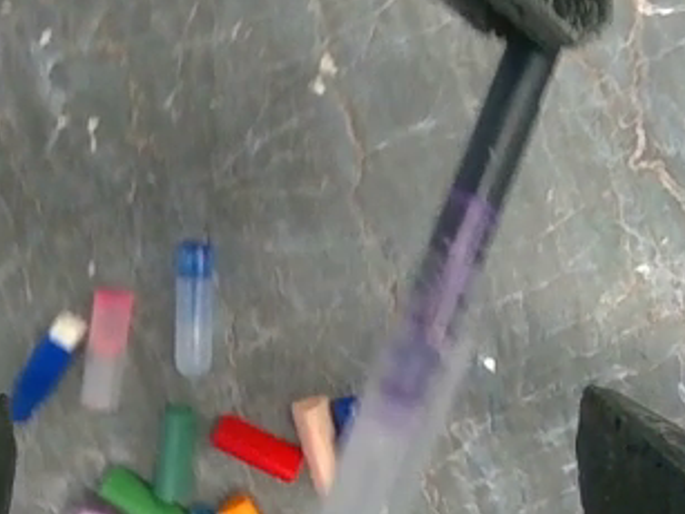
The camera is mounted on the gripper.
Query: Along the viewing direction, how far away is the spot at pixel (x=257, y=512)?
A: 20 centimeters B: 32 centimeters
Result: B: 32 centimeters
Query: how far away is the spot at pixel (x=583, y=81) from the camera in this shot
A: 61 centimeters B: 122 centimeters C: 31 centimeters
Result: C: 31 centimeters
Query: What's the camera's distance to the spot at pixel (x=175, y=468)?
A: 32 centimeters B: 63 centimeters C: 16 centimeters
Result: A: 32 centimeters
